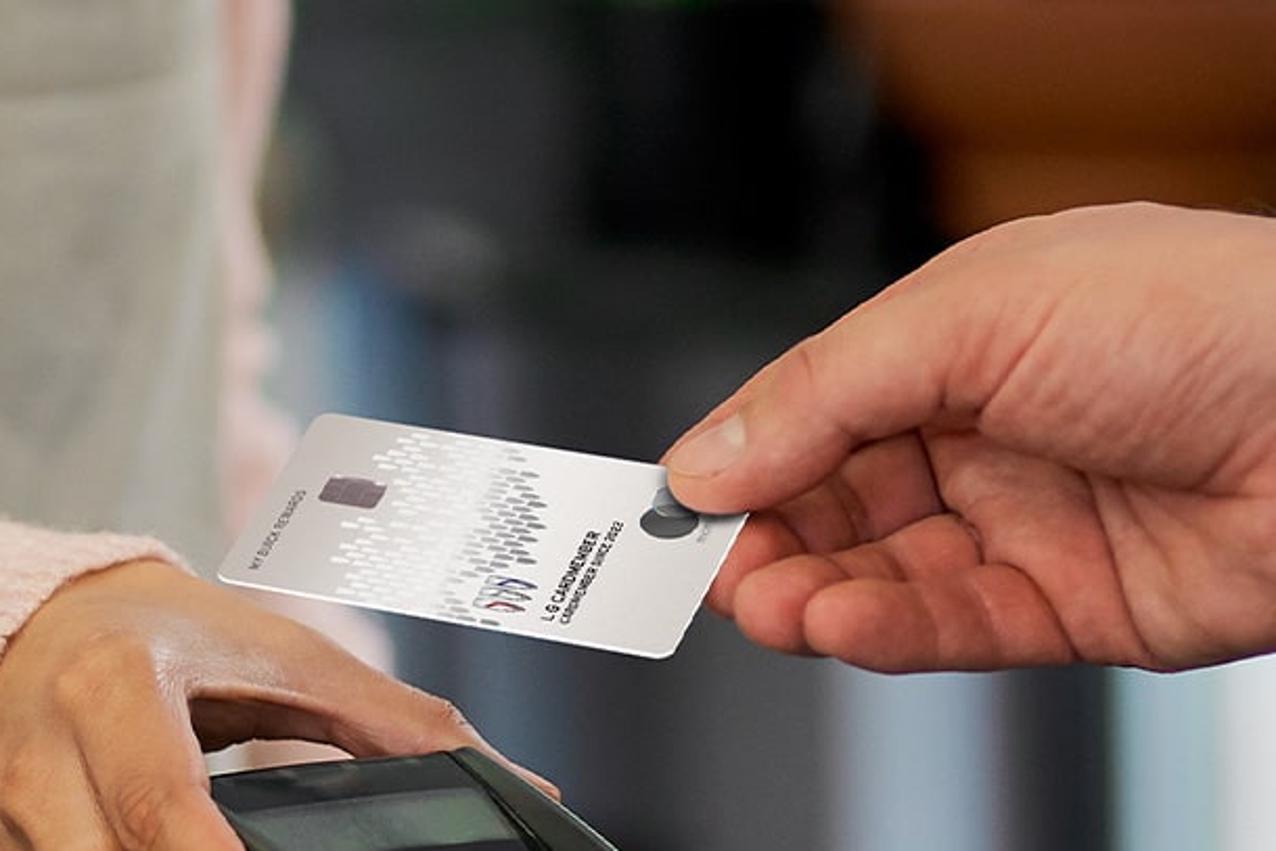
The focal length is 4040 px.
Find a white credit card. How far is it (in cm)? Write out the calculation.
Position in the image: (486, 536)
Opposite edges: (264, 504), (716, 565)
Size in the image = √((716 - 264)² + (565 - 504)²) = 456 px
Actual size ≈ 9.3 cm
Depth = focal length · actual size / size in the image = 4040 · 9.3 / 456 = 82.4 cm
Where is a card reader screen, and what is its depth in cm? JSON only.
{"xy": [402, 843], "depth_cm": 75.5}
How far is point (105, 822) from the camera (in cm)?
76.4
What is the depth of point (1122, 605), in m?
0.881
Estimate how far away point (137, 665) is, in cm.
77.8
